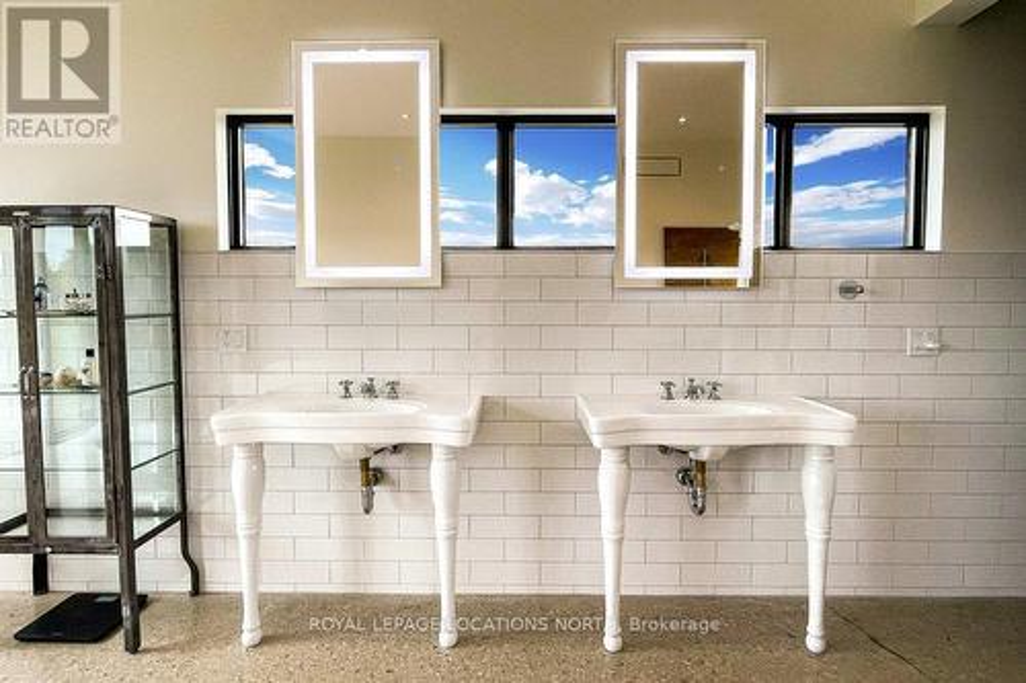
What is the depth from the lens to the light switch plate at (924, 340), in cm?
284.4
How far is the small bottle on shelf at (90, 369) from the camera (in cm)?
269.1
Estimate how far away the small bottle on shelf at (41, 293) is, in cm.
262.1
